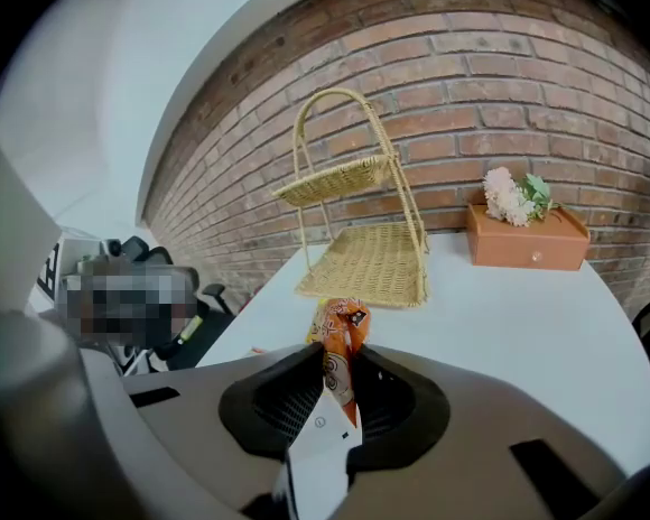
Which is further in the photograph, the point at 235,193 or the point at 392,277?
the point at 235,193

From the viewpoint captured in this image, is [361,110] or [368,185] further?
[361,110]

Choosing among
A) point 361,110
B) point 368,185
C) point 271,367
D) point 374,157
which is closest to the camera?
point 271,367

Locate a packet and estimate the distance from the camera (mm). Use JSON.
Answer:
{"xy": [339, 339], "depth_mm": 94}

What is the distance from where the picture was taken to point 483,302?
0.195 meters

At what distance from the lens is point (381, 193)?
404mm

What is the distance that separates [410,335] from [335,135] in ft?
1.508

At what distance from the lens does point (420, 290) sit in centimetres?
20.4

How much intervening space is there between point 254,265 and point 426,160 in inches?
32.97

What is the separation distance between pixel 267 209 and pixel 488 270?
663mm

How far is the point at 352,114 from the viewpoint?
32.2cm

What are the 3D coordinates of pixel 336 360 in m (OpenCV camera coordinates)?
(0.006, 0.059, 0.091)

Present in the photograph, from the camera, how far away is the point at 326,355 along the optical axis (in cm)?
9.4

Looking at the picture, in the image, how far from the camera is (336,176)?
18.0 cm

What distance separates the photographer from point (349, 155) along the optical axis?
1.257 feet

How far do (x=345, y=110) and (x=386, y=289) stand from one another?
0.412 m

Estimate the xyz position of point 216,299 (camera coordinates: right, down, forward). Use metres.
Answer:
(-0.653, 0.236, 0.920)

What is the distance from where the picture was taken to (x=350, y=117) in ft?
1.074
